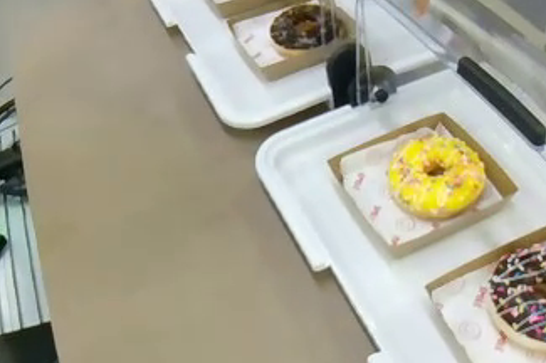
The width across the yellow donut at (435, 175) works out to 93 mm.
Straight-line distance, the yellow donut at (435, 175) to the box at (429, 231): 64 mm.
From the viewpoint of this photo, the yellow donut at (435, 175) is 585 mm away.
